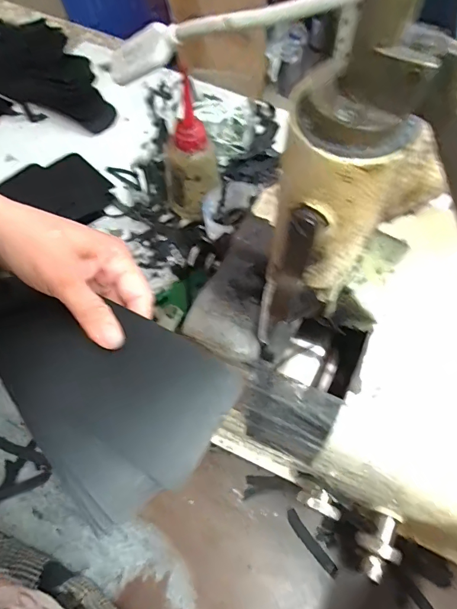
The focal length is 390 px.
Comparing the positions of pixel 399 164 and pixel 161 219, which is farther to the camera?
pixel 161 219

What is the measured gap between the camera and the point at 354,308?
0.26 meters

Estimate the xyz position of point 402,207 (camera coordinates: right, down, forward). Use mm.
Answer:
(79, -44, 179)

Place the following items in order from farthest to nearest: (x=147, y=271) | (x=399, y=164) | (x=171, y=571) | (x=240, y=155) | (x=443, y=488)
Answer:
(x=240, y=155) → (x=147, y=271) → (x=171, y=571) → (x=443, y=488) → (x=399, y=164)

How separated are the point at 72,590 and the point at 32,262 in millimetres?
262

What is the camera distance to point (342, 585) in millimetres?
326

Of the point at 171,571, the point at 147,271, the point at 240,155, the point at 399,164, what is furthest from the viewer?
the point at 240,155

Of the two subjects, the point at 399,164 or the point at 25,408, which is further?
the point at 25,408

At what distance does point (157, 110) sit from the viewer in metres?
0.59

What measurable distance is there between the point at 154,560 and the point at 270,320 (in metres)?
0.25

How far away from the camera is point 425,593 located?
0.32 metres

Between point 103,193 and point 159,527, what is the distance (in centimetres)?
40.2

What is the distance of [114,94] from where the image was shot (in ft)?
1.95

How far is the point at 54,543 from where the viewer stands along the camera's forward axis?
0.35 m

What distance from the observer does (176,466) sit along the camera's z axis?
0.24 metres

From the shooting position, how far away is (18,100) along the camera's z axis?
24.84 inches

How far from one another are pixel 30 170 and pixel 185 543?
46.0 centimetres

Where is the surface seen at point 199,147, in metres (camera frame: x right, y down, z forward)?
(-0.030, -0.163, 0.422)

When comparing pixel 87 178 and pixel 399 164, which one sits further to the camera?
pixel 87 178

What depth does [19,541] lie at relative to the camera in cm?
35.0

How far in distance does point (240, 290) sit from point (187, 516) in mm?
224

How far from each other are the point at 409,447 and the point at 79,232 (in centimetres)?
26.8

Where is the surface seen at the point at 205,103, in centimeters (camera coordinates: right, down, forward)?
(-3.3, -28.8, 58.7)
